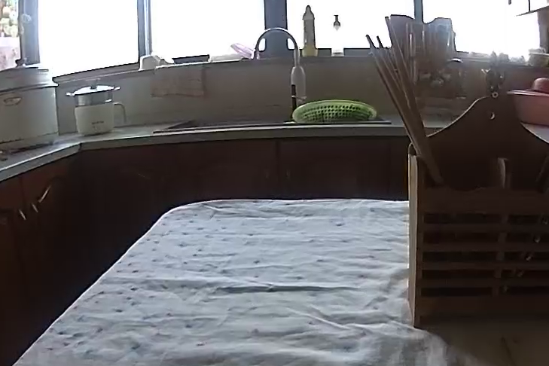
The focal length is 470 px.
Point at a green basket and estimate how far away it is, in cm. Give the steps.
Position in the image: (317, 112)
Opposite edges: (293, 113), (375, 109)
Apparent span = √((375 - 293)² + (113 - 109)²) = 82 px
Real span ≈ 28.5 cm
Distance = focal length · real span / apparent span = 470 · 28.5 / 82 = 163.4 cm
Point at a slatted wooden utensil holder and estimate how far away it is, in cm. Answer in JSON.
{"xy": [492, 251], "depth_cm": 35.0}
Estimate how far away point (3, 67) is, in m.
1.825
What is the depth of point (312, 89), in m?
1.875
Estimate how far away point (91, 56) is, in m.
2.071
